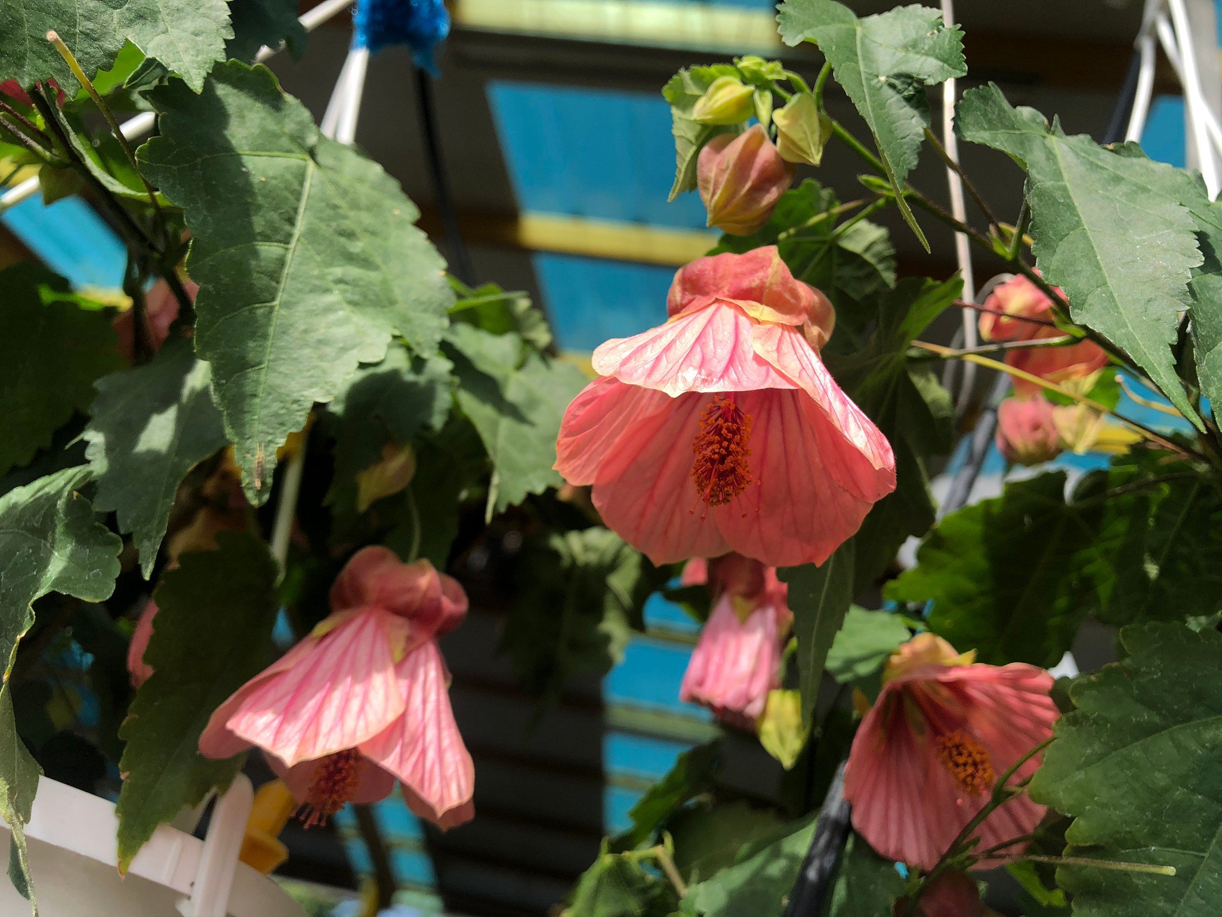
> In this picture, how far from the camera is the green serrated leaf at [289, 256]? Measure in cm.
The green serrated leaf at [289, 256] sits about 23.4 centimeters away.
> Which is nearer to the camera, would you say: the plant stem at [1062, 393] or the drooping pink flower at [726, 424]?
It's the drooping pink flower.
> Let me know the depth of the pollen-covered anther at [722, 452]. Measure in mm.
Approximately 230 millimeters.
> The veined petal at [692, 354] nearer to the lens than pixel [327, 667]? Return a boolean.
True
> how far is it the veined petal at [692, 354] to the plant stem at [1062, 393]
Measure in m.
Estimated: 0.098 meters.
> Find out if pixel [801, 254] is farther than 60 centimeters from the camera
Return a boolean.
False
